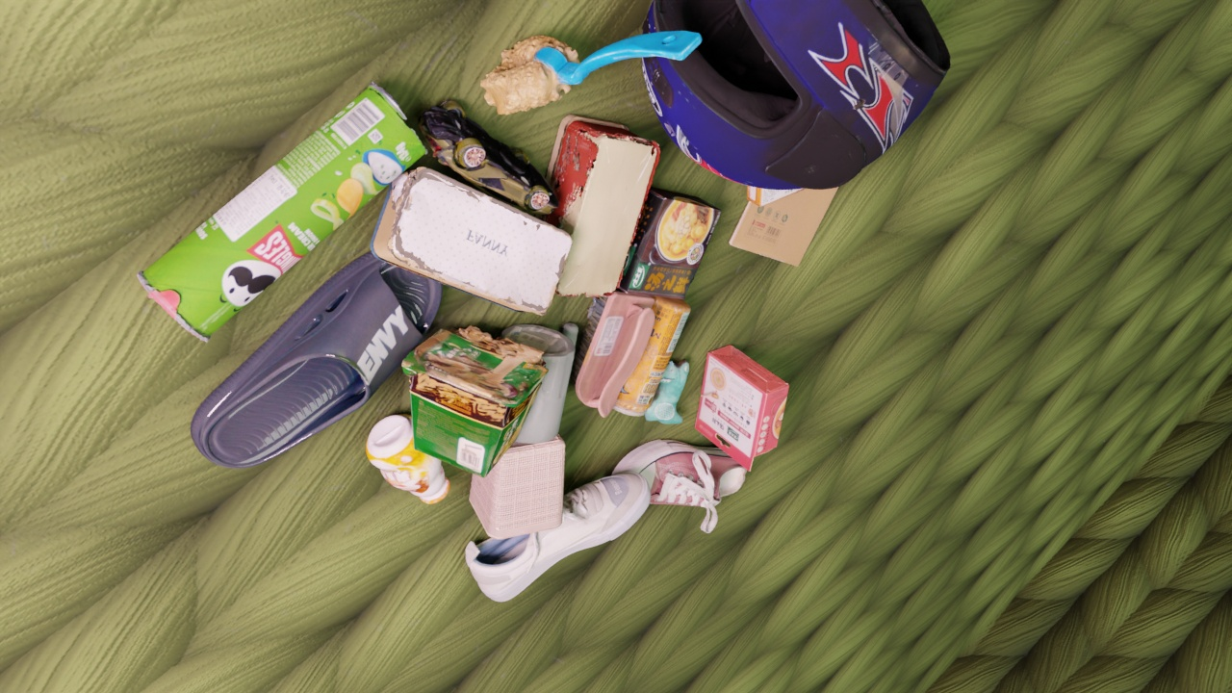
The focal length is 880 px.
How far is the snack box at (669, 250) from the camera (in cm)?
97.8
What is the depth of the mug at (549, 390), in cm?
95.8
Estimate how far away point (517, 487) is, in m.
0.94
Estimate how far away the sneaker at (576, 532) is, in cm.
107.8
